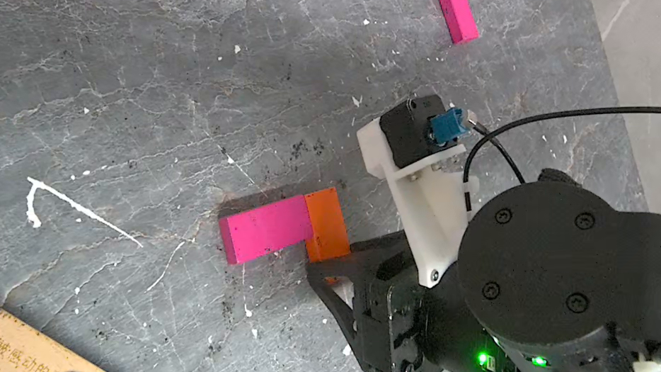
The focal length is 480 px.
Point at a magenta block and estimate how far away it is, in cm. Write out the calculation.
Position in the image: (268, 229)
Edge pixels: (223, 243), (309, 217)
Apparent span = sqrt((309 - 223)^2 + (243 - 217)^2) = 90 px
Real span ≈ 6.2 cm
Depth = focal length * real span / apparent span = 480 * 6.2 / 90 = 33.1 cm
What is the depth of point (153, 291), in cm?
27.6
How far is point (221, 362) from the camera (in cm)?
28.9
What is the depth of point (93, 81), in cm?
28.3
